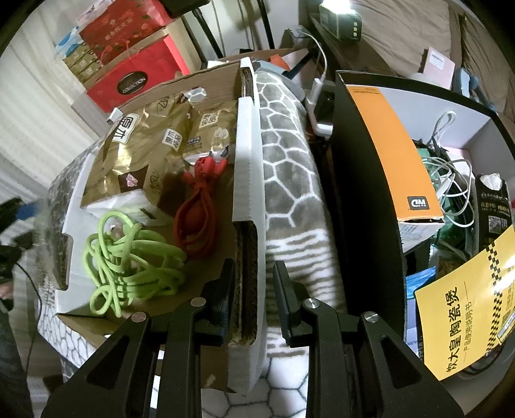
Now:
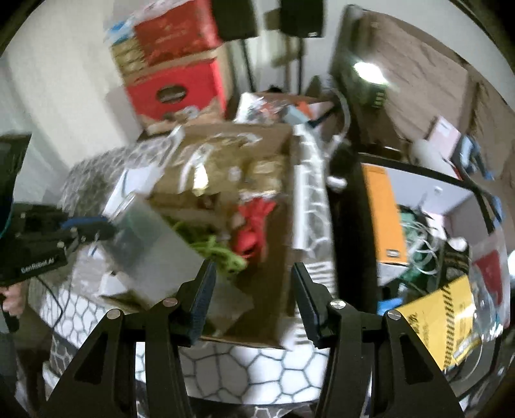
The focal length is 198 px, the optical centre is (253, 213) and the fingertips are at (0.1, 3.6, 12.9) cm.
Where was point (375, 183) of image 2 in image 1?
[366, 107]
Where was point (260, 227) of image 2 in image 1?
[208, 195]
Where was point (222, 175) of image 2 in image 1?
[151, 143]
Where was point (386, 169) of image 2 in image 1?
[379, 88]
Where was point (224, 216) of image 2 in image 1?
[159, 194]
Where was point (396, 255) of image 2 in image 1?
[423, 205]
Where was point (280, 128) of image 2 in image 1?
[226, 70]
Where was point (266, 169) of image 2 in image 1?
[211, 120]
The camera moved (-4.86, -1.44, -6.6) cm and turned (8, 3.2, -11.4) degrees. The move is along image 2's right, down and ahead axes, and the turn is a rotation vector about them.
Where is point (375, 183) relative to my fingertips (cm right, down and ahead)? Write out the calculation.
Same point in image 1: (366, 107)
Lens distortion: too large to triangulate
Depth by eye ≈ 20.6 cm
Right of the camera ≈ 14.9 cm
Down from the camera ≈ -3.6 cm
From the fingertips = (right, down, depth) - fingertips = (14.9, -3.6, 20.6) - (0.1, 3.6, 12.9) = (14.8, -7.2, 7.7) cm
Between the fingers? no
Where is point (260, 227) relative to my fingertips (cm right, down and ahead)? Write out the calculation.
Same point in image 1: (208, 195)
Lens distortion: small
Corrected for the turn = (208, 195) rotated by (-8, -3.2, 11.4) degrees = (198, 213)
Parallax in x = 198 - 260 = -62 px
Pixels from centre = 198 - 253 = -55 px
Depth = (focal length · move right - pixels from centre · move ahead) / parallax = (198 · (-4.86) - (-55) · (-6.6)) / (-62) = (-962.28 - 363) / (-62) = -1325.28 / (-62) = 21.4 cm
Right of the camera = (x - centre x) · depth / focal length = (260 - 253) · 21.4 / 198 = 0.8 cm
Down from the camera = (y - centre y) · depth / focal length = (227 - 213) · 21.4 / 198 = 1.5 cm
From the fingertips = (right, down, depth) - fingertips = (0.8, 1.5, 21.4) - (0.1, 3.6, 12.9) = (0.7, -2.1, 8.5) cm
Between the fingers? no
